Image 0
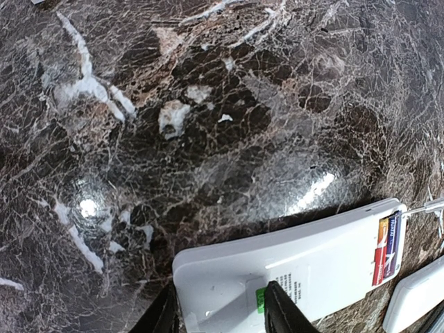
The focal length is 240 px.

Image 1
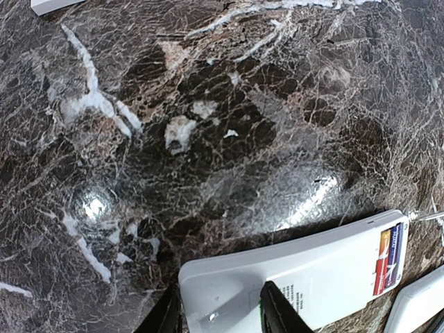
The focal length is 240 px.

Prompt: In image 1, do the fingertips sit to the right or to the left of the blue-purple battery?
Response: left

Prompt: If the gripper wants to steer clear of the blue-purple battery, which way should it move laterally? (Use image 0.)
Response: left

